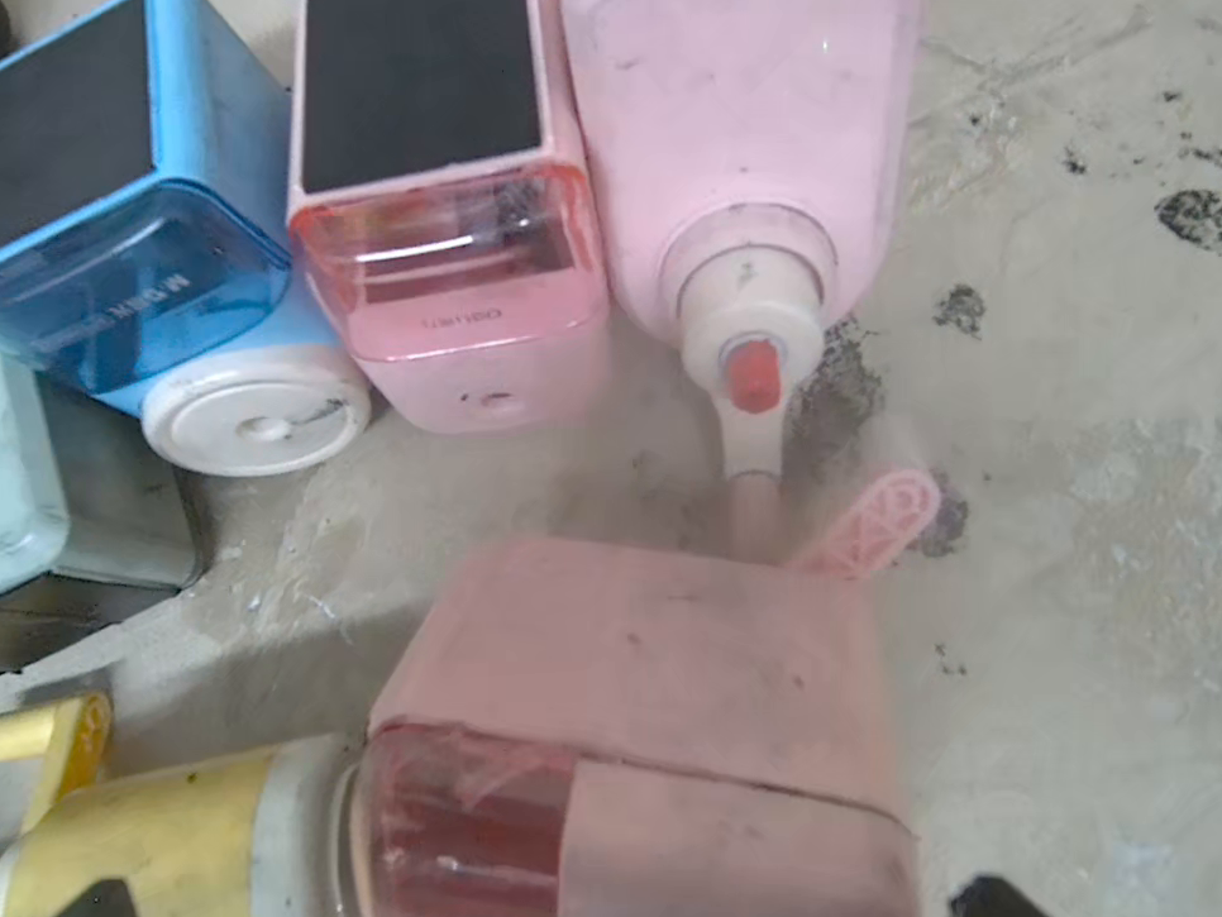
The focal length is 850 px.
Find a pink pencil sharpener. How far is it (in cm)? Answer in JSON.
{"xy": [440, 214], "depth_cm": 14.5}
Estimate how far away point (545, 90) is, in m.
0.145
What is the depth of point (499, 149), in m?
0.143
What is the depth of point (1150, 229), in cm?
20.2
